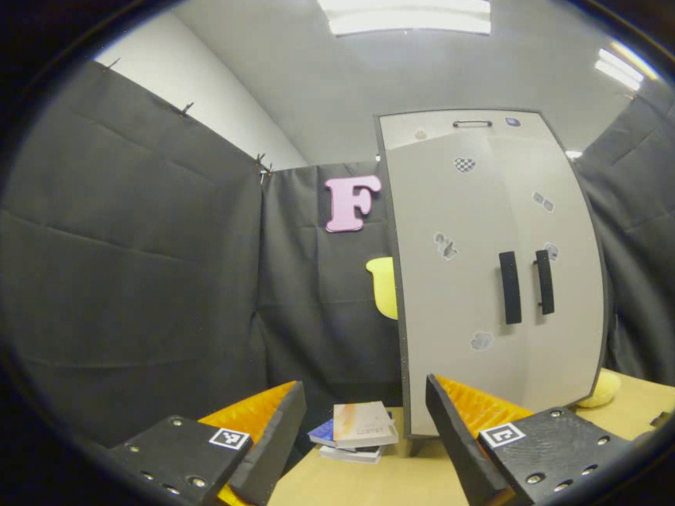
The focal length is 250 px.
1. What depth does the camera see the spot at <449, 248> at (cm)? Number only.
50
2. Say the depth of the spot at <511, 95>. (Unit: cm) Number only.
146
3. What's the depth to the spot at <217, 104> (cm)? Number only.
140
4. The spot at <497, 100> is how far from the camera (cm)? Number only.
161
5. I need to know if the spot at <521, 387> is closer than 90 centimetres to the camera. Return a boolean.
True
